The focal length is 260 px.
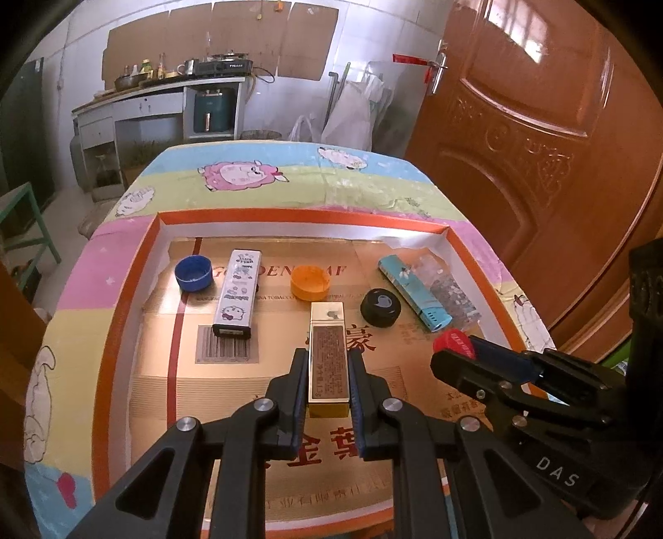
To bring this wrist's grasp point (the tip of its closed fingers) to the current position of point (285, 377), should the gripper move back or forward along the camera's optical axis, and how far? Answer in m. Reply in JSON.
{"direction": "back", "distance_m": 0.032}

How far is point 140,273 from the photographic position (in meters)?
0.15

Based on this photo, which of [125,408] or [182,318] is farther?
[182,318]

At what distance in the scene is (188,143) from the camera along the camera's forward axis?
119.6 cm

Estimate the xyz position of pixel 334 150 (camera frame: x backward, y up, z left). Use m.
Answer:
(-0.453, 0.278, -0.010)

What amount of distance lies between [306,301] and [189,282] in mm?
89

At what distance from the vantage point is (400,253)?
253mm

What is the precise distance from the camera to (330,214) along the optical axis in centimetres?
22.4

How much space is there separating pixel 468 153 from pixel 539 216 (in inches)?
12.05

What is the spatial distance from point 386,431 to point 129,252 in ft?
0.82

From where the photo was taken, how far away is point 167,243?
0.20 metres

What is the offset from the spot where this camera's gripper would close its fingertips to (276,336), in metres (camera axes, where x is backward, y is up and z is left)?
(-0.033, 0.004, 0.035)

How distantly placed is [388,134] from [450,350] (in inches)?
60.71

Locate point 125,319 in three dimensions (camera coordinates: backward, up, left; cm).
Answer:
(-12.6, -1.9, 13.3)

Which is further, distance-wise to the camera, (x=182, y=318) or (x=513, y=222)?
(x=513, y=222)

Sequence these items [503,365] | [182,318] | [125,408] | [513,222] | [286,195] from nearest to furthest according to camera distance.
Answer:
1. [125,408]
2. [503,365]
3. [182,318]
4. [286,195]
5. [513,222]

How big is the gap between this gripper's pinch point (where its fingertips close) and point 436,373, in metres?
0.06

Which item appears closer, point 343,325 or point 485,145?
point 343,325

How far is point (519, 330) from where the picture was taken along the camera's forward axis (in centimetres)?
22.5

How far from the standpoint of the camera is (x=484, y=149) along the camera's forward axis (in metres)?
0.54

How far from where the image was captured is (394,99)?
1189 mm

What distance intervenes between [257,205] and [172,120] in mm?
1701

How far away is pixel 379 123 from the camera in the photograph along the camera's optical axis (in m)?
1.27

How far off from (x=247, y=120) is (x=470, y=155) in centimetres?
156.6

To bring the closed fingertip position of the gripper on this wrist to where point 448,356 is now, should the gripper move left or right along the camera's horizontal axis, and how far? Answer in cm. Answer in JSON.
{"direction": "right", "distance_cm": 6.6}

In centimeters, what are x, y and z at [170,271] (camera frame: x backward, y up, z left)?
(-18.1, 1.6, 13.2)

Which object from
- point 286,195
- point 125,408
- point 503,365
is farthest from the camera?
point 286,195
